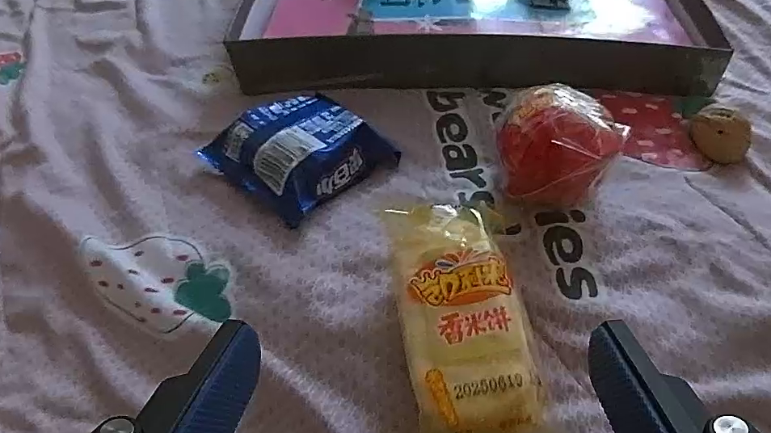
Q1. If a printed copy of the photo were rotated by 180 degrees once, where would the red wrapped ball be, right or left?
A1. left

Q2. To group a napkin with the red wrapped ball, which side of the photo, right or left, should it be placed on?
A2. right

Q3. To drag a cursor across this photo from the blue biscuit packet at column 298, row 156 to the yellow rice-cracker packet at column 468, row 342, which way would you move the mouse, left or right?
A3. right

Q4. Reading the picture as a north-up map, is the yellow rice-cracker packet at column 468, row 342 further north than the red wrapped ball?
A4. no

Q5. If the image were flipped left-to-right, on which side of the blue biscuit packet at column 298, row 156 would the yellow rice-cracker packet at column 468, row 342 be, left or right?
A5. left

